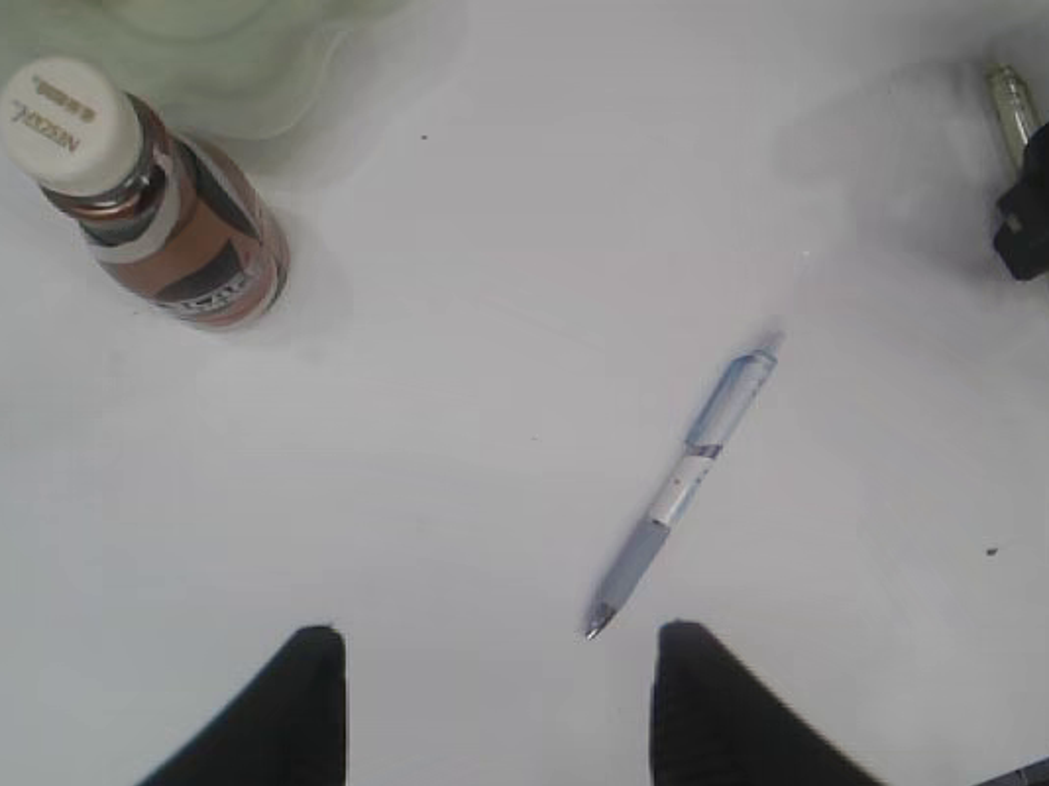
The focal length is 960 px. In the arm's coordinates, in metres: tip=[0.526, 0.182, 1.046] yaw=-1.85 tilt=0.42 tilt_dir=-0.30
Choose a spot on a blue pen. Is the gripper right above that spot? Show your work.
Blue pen: at (686, 486)
Going straight down, the gripper lands at: (482, 551)
Gap right in the image ≈ 0.084 m
Gap up in the image ≈ 0.027 m
Image right, in the arm's axes = (cos(yaw), sin(yaw)) = (cos(-1.85), sin(-1.85)) = (-0.276, -0.961)
Image up, in the arm's axes = (-sin(yaw), cos(yaw)) = (0.961, -0.276)
Move = gap right * image right + gap up * image up = 0.084 * (-0.276, -0.961) + 0.027 * (0.961, -0.276) = (0.003, -0.088) m
Target = tip + move = (0.526, 0.182) + (0.003, -0.088) = (0.529, 0.094) m
Length of the move = sqrt(0.003^2 + (-0.088)^2) = 0.088 m
Lined up (within 0.02 m)? 0.088 >= 0.02, so no
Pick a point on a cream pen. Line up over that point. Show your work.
Cream pen: at (1014, 111)
Going straight down, the gripper lands at: (482, 551)
Gap right in the image ≈ 0.224 m
Gap up in the image ≈ 0.188 m
Image right, in the arm's axes = (cos(yaw), sin(yaw)) = (cos(-1.85), sin(-1.85)) = (-0.276, -0.961)
Image up, in the arm's axes = (-sin(yaw), cos(yaw)) = (0.961, -0.276)
Move = gap right * image right + gap up * image up = 0.224 * (-0.276, -0.961) + 0.188 * (0.961, -0.276) = (0.119, -0.267) m
Target = tip + move = (0.526, 0.182) + (0.119, -0.267) = (0.645, -0.085) m
Length of the move = sqrt(0.119^2 + (-0.267)^2) = 0.292 m
Lined up to begin with (within 0.02 m)? 0.292 >= 0.02, so no
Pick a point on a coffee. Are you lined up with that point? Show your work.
Coffee: at (181, 221)
Going straight down, the gripper lands at: (482, 551)
Gap right in the image ≈ -0.093 m
Gap up in the image ≈ 0.106 m
Image right, in the arm's axes = (cos(yaw), sin(yaw)) = (cos(-1.85), sin(-1.85)) = (-0.276, -0.961)
Image up, in the arm's axes = (-sin(yaw), cos(yaw)) = (0.961, -0.276)
Move = gap right * image right + gap up * image up = -0.093 * (-0.276, -0.961) + 0.106 * (0.961, -0.276) = (0.128, 0.060) m
Target = tip + move = (0.526, 0.182) + (0.128, 0.060) = (0.654, 0.242) m
Length of the move = sqrt(0.128^2 + 0.060^2) = 0.141 m
Lined up (within 0.02 m)? 0.141 >= 0.02, so no
